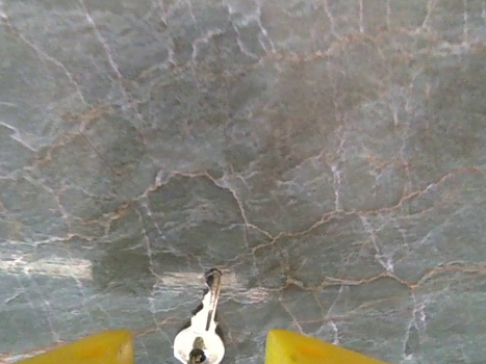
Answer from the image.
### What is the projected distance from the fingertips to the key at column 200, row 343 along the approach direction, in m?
around 0.015 m

